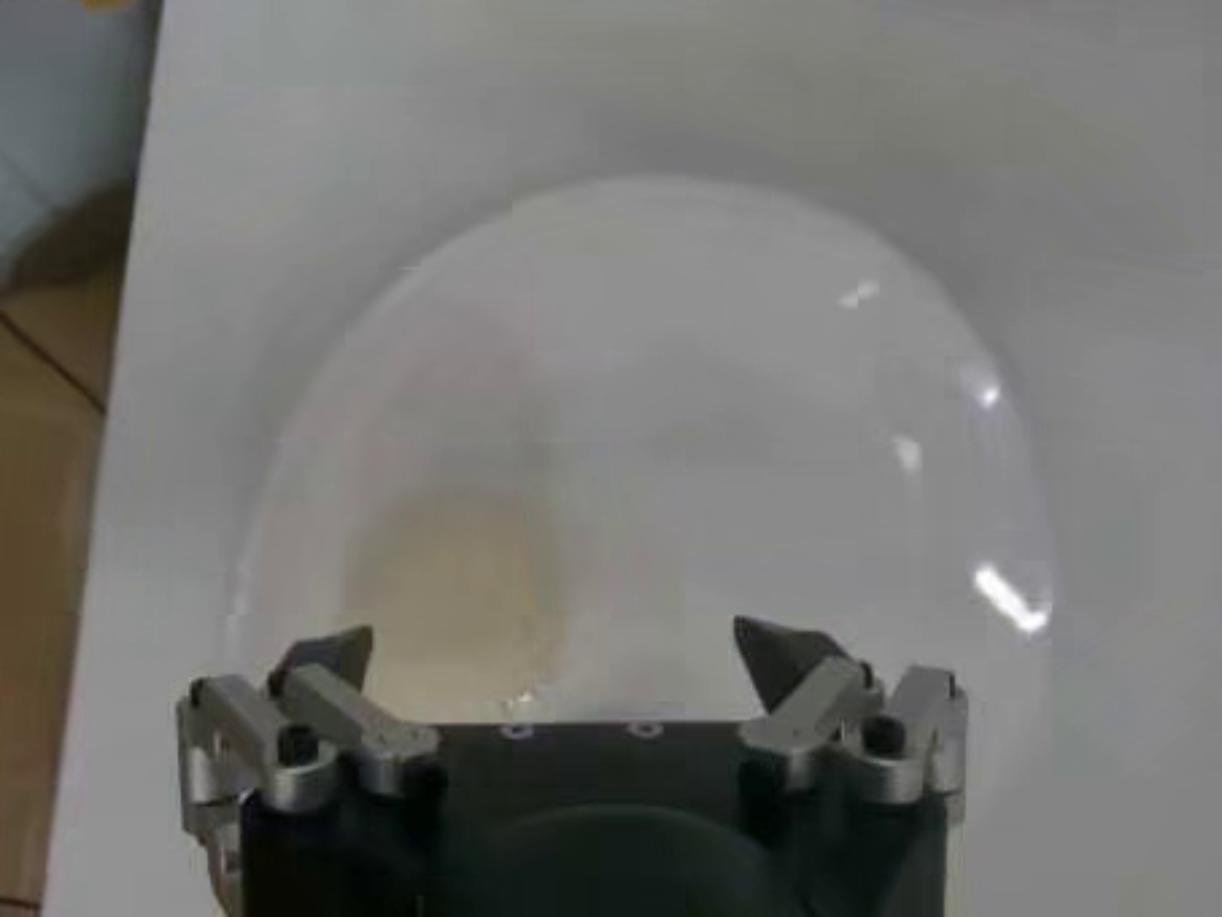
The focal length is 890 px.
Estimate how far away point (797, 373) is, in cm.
34.6
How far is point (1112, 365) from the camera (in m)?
0.380
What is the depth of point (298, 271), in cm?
32.0
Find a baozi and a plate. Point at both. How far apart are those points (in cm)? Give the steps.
Baozi: at (462, 586), depth ≈ 33.3 cm
Plate: at (783, 408), depth ≈ 34.8 cm
Gap across the image ≈ 14.1 cm
Depth gap = 34.8 - 33.3 = 1.5 cm
Total distance = √(gap across the image² + depth gap²) = √(14.1² + 1.5²) = 14.2 cm
